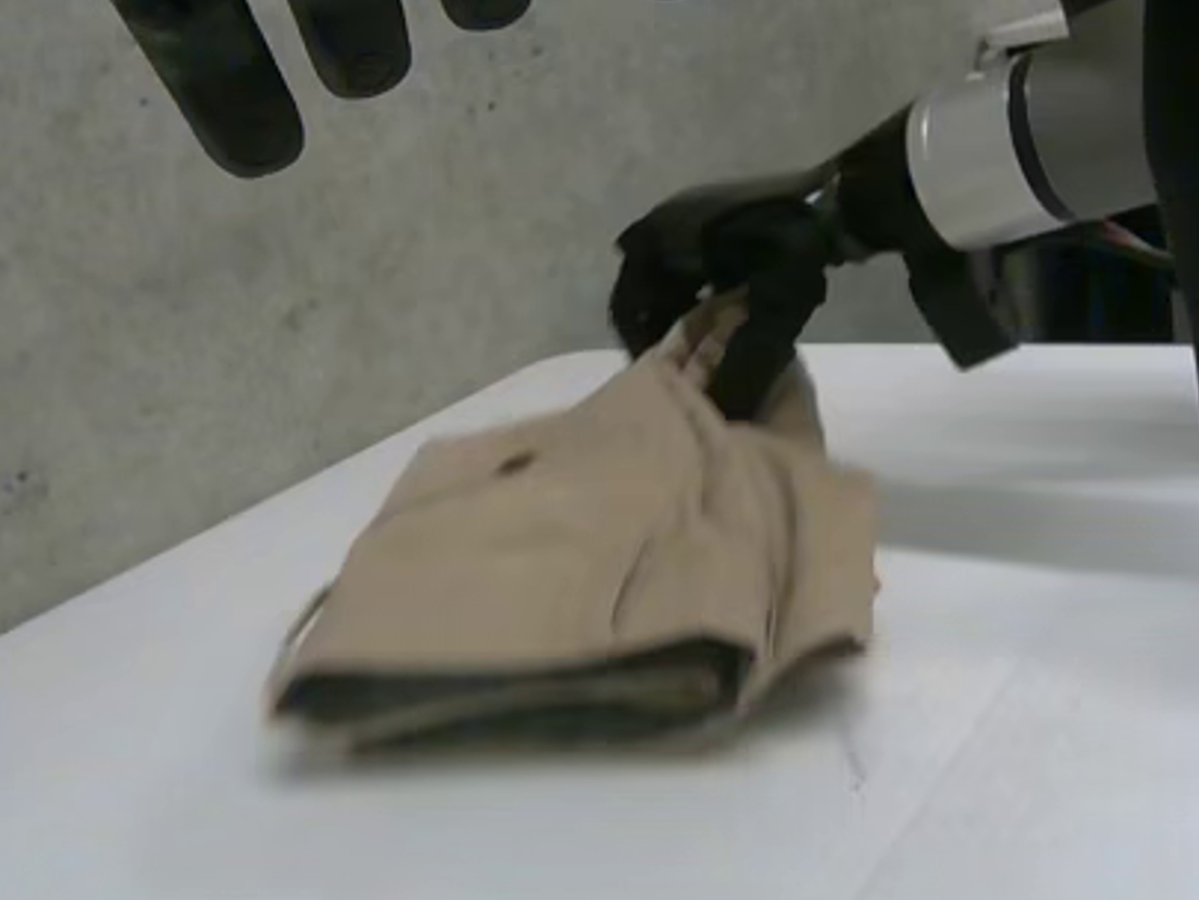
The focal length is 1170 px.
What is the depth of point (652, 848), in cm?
36.4
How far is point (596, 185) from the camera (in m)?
1.035
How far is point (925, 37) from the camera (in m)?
1.530
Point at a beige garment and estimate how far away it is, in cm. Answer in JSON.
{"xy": [599, 569], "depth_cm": 41.4}
